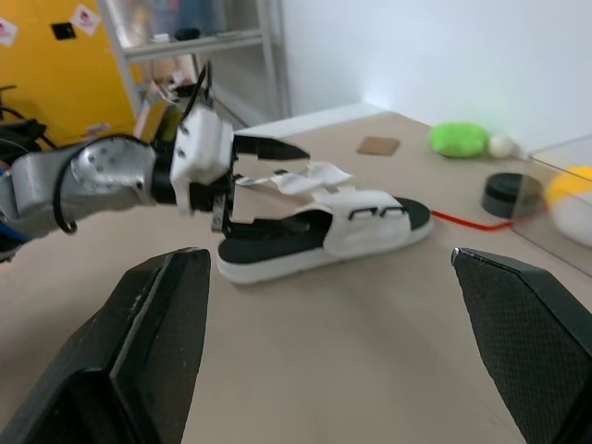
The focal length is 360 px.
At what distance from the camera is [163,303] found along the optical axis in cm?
6.7

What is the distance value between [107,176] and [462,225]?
39.4 centimetres

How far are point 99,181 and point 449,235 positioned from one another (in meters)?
0.37

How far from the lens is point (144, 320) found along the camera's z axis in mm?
62

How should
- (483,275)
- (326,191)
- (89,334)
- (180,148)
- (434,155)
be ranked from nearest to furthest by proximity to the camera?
(89,334)
(483,275)
(180,148)
(326,191)
(434,155)

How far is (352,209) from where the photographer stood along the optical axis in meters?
0.37

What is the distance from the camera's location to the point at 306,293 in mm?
363

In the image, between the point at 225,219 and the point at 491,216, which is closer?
the point at 225,219

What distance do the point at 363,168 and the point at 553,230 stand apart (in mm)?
295

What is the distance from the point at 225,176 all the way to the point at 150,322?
0.794 feet

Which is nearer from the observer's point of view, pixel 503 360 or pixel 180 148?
pixel 503 360

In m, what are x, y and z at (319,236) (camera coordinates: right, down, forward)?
(0.024, 0.013, 0.381)

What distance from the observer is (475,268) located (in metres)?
0.09

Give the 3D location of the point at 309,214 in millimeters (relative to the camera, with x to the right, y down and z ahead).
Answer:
(14, -11, 396)

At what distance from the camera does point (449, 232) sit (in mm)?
434

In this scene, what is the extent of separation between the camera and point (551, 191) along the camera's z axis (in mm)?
382

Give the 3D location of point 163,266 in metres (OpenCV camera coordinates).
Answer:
(-0.028, 0.009, 0.076)

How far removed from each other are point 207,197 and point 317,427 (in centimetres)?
19.5

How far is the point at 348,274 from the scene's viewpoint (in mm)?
382

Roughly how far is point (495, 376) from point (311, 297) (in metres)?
0.28

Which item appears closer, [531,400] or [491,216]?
[531,400]

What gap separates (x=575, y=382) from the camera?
60mm

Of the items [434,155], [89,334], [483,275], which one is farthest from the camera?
[434,155]
